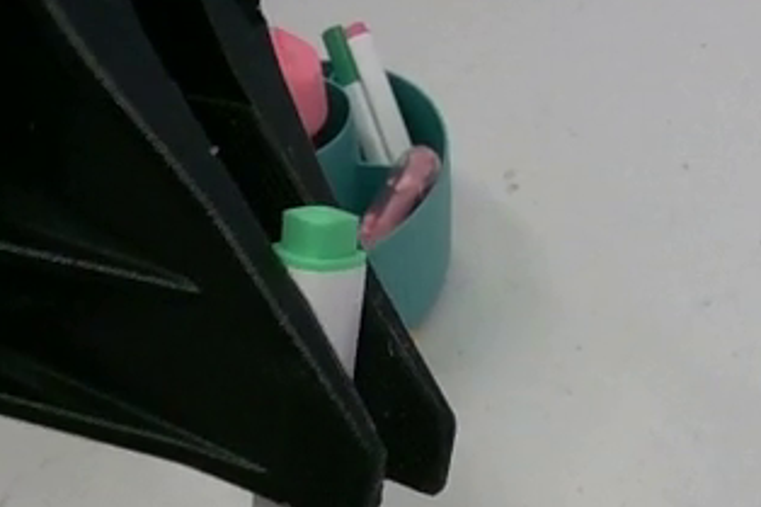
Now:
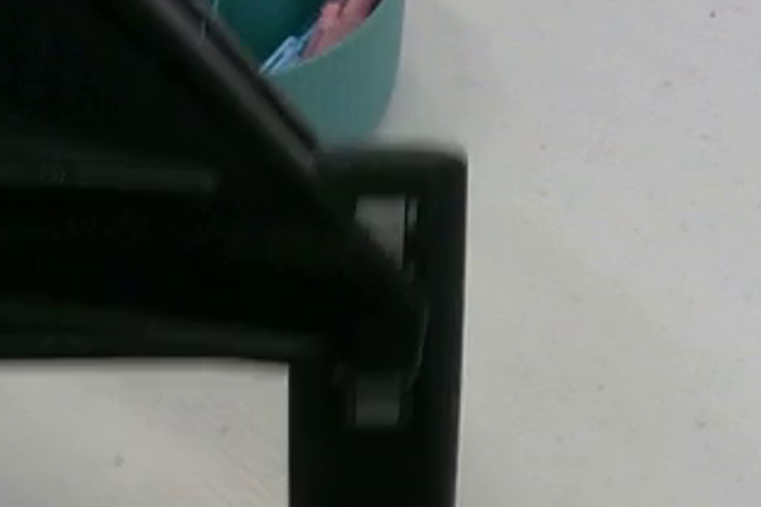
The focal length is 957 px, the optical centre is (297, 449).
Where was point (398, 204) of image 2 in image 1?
moved
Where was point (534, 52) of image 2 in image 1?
[585, 264]
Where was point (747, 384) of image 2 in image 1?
out of view
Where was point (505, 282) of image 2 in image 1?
[517, 468]
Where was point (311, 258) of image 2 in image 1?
moved
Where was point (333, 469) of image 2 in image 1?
moved
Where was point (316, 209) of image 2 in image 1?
moved
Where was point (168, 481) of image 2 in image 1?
out of view
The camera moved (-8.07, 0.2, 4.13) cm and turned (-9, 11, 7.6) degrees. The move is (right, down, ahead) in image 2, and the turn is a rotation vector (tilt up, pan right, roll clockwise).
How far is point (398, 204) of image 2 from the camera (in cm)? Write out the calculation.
Same point in image 1: it moved, so can't triangulate
Estimated depth ≈ 13.5 cm
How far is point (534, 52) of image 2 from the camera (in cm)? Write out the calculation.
Same point in image 1: (585, 264)
Lens distortion: small
Corrected for the turn = (585, 264) rotated by (9, -11, -7.6) degrees = (365, 86)
Shift in x = 365 − 534 = -169 px
Pixels from centre = 365 − 297 = 68 px
Depth = (focal length × move right − pixels from centre × move ahead) / shift = (957 × (-8.07) − 68 × 4.13) / (-169) = (-7722.99 − 280.84) / (-169) = -8003.83 / (-169) = 47.4 cm
